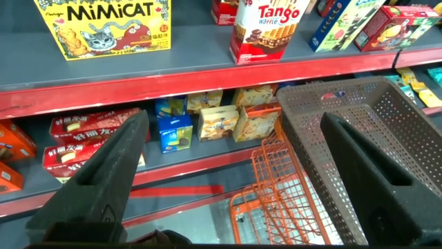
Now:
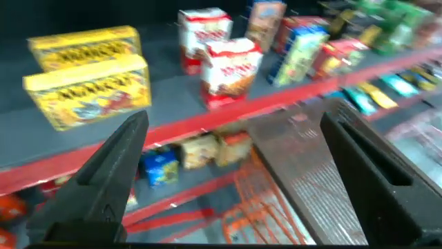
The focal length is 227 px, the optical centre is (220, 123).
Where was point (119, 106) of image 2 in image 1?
[135, 42]
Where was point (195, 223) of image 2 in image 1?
[202, 198]
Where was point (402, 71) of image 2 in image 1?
out of view
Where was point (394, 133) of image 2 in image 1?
hidden
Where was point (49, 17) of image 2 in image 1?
out of view
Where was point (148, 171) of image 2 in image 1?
[161, 133]
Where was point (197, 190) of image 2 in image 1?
[209, 162]
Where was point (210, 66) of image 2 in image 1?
[248, 2]
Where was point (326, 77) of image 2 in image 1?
[378, 49]
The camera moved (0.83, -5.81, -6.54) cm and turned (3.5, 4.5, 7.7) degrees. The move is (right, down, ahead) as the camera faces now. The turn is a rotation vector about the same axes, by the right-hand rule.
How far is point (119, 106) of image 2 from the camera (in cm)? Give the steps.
Match in image 1: (135, 42)
Lens distortion: small
With the camera's turn undone = (135, 42) rotated by (-3.5, -4.5, -7.7) degrees = (106, 68)
Parallax in y = 68 − 106 = -38 px
Pixels from centre = 68 − 123 = -55 px
Depth = (focal length × move down − pixels from centre × move ahead) / parallax = (227 × (-5.81) − (-55) × (-6.54)) / (-38) = (-1318.87 − 359.7) / (-38) = -1678.57 / (-38) = 44.2 cm
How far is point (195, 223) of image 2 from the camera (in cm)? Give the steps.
Match in image 1: (202, 198)
Lens distortion: small
With the camera's turn undone = (202, 198) rotated by (-3.5, -4.5, -7.7) degrees = (195, 217)
Parallax in y = 217 − 223 = -6 px, too small to triangulate
Estimated depth ≈ 115.5 cm
